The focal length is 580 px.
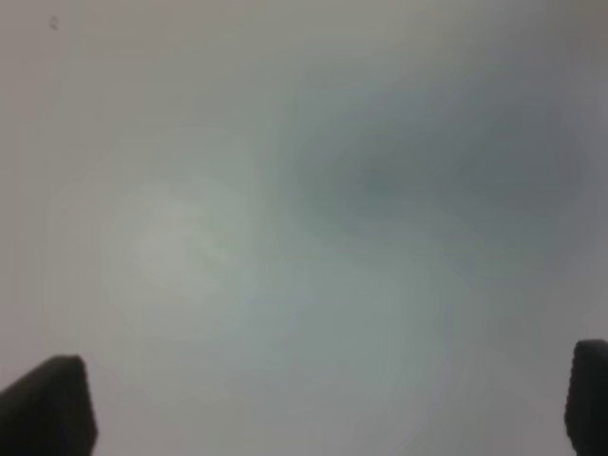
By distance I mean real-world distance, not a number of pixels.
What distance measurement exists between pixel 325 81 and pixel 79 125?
0.128 metres

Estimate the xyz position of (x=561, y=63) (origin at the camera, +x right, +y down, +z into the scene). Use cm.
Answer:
(12.8, -8.3, 29.2)

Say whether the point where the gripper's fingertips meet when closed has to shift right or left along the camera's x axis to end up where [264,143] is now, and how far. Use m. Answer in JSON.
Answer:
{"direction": "left", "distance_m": 0.024}

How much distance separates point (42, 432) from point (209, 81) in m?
0.222

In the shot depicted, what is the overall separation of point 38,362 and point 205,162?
0.142 meters

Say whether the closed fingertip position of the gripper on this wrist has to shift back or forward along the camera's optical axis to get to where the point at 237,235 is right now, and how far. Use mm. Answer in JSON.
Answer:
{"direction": "forward", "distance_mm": 186}

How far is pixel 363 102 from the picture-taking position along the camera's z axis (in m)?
0.295

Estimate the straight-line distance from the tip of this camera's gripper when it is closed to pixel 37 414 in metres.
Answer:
0.052

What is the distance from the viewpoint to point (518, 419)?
321mm

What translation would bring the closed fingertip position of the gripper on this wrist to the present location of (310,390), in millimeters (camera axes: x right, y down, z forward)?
(0, 59, 199)

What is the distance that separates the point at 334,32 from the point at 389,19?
1.08 inches

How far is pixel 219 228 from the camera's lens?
0.305 m

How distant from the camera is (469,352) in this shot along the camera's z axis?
315mm

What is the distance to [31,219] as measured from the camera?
30.5 centimetres

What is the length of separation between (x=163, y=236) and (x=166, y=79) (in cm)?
8.0

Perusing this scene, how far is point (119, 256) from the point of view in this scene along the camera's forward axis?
1.011 feet

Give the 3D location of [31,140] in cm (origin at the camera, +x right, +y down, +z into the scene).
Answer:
(-14.0, -4.5, 29.9)

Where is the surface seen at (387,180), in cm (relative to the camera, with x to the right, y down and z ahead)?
(4.2, -2.5, 30.1)

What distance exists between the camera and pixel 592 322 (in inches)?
12.29

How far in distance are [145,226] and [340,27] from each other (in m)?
0.143

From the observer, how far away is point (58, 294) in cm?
31.1

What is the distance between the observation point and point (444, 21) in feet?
0.949
